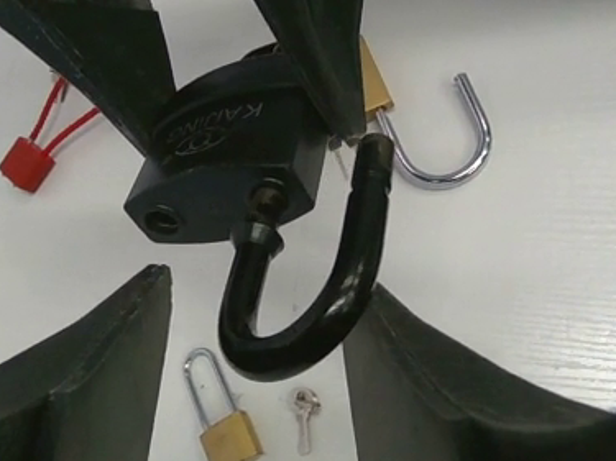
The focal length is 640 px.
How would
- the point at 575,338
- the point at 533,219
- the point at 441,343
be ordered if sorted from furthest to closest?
the point at 533,219, the point at 575,338, the point at 441,343

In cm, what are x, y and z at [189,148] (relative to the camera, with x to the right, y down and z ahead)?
(-3.1, -2.2, 16.7)

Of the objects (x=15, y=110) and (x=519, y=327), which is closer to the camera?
(x=519, y=327)

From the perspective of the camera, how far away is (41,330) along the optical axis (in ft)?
1.427

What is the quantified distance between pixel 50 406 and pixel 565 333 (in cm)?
29.2

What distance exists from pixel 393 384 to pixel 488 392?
0.65 inches

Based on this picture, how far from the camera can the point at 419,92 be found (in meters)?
0.380

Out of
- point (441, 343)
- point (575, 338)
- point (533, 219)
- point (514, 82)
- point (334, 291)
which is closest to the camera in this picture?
point (441, 343)

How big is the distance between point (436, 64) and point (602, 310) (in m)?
0.165

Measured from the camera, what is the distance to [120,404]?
10.0 cm

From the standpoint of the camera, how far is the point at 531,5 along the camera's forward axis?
0.369 metres

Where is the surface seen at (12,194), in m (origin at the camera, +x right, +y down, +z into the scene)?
(-0.231, -0.028, 0.484)

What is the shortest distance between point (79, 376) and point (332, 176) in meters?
0.311

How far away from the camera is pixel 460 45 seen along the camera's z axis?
378mm

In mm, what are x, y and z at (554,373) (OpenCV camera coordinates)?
(117, 68, 315)

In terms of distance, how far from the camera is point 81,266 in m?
0.439

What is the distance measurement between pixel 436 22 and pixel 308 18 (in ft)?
0.861

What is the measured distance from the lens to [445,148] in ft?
1.196

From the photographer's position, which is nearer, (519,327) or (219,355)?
(519,327)

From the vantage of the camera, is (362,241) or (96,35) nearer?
(362,241)

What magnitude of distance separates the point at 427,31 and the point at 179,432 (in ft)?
0.926

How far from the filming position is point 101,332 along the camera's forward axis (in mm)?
100

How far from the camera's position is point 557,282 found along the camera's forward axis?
0.325 metres
